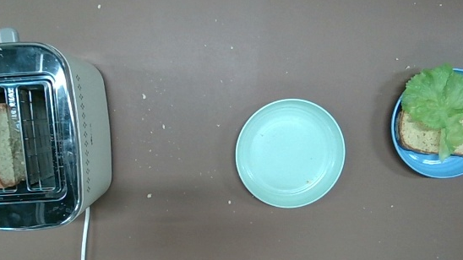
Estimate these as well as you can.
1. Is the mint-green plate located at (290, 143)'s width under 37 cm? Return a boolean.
true
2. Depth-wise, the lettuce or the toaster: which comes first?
toaster
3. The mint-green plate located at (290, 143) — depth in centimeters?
60.0
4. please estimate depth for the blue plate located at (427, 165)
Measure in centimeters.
59.9
